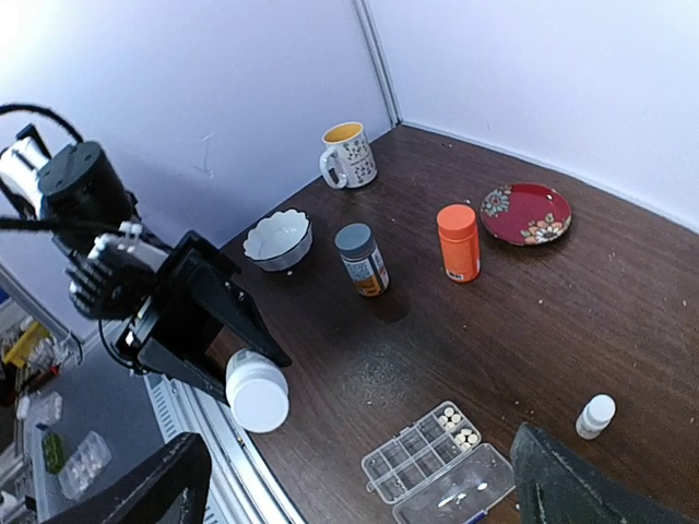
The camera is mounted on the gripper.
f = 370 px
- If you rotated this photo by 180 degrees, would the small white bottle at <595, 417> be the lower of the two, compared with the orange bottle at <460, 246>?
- no
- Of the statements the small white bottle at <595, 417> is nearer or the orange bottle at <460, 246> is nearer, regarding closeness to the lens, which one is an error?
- the orange bottle is nearer
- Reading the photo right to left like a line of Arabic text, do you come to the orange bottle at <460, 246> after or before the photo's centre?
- before
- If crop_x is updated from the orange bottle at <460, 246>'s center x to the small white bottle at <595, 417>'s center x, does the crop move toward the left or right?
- right
